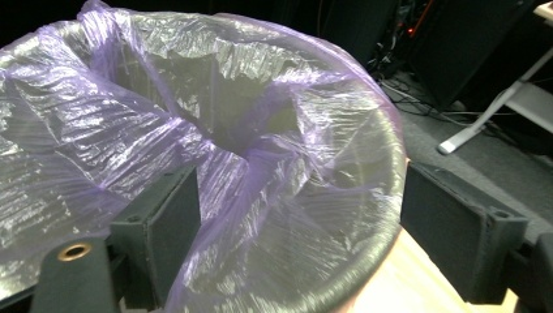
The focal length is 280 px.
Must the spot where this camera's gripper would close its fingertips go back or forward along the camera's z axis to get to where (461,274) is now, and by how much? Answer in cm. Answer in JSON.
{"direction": "back", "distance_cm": 4.4}

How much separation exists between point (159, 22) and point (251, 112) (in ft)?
0.280

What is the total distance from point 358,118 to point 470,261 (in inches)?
4.67

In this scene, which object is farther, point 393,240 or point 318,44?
point 318,44

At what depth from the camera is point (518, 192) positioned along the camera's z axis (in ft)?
4.767

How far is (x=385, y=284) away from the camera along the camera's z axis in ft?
1.032

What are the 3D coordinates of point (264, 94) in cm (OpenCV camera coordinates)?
(-0.8, -4.0, 18.3)

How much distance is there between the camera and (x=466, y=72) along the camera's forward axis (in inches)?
56.35

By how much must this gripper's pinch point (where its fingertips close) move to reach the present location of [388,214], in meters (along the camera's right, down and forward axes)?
(0.041, 0.019, 0.013)

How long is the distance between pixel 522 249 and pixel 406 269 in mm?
311

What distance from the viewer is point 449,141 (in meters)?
1.569

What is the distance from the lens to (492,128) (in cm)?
172.1

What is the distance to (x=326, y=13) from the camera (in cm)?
144.6

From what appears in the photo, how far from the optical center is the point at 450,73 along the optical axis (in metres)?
1.537

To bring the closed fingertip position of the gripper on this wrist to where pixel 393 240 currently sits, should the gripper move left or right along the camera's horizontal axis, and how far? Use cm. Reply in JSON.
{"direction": "right", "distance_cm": 4.1}

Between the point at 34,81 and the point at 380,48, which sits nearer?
the point at 34,81

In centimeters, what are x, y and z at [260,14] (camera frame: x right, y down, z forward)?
(-8.4, -75.6, 151.0)

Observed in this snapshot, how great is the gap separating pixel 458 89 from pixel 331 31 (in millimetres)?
732

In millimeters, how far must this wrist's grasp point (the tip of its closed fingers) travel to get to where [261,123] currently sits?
85

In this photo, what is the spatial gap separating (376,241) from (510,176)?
186.5 centimetres

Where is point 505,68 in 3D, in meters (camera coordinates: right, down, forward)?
(1.206, -0.463, 1.478)

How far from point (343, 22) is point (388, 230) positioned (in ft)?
5.030

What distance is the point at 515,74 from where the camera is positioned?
4.815 ft

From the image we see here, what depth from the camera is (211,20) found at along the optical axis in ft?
0.653

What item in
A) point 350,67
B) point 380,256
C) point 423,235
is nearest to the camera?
point 423,235

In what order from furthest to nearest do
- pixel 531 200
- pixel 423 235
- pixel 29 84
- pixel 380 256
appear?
pixel 531 200 → pixel 29 84 → pixel 380 256 → pixel 423 235

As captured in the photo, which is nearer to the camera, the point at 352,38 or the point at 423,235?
the point at 423,235
